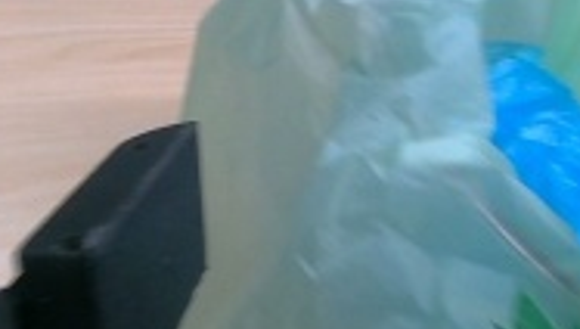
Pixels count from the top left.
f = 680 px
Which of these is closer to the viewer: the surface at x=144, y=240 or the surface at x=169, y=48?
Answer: the surface at x=144, y=240
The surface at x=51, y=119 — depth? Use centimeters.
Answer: roughly 30.8 cm
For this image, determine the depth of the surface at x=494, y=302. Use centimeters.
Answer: roughly 9.2 cm
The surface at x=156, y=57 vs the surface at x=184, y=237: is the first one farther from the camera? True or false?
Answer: true
